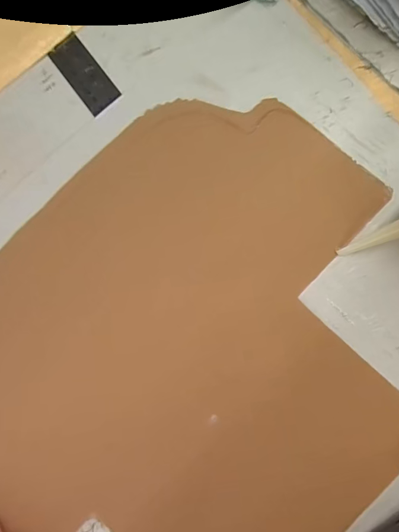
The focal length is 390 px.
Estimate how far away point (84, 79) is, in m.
0.312
